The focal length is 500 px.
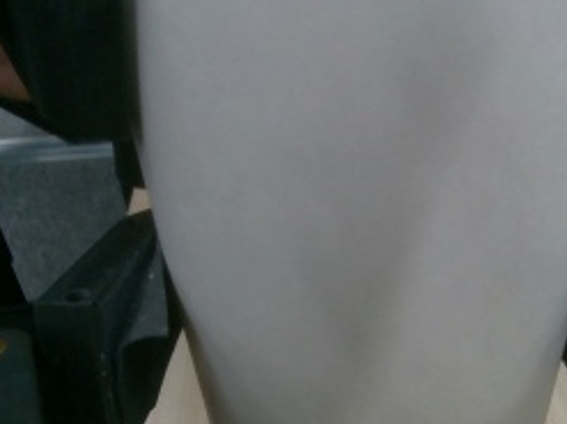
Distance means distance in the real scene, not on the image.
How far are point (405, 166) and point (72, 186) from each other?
1.21 meters

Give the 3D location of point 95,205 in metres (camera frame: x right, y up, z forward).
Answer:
(-0.409, 0.016, 1.113)

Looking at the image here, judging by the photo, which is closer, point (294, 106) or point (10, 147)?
point (294, 106)

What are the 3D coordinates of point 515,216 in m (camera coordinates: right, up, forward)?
(0.026, -0.001, 0.054)

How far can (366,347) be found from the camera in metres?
0.06

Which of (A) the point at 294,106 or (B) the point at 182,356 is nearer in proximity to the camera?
(A) the point at 294,106

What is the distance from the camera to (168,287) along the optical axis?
8.0cm

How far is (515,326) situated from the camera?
6.2 centimetres

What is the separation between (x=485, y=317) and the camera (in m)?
0.06

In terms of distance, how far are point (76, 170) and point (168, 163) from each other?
1225 mm

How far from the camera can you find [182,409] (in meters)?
0.20

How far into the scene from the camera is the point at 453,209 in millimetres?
52

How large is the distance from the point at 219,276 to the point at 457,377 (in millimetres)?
33

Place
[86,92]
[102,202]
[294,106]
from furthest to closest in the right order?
[102,202] → [86,92] → [294,106]

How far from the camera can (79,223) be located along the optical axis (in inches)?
42.64

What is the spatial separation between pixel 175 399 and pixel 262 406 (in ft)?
0.50

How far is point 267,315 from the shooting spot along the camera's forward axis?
0.06 m

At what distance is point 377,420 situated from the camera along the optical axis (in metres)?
0.07

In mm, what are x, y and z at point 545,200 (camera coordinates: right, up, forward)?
(30, 1, 54)

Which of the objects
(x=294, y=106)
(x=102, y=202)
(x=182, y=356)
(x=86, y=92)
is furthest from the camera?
(x=102, y=202)

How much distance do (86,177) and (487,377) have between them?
1212mm

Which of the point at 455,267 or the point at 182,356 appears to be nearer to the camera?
the point at 455,267

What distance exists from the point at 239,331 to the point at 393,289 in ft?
0.07
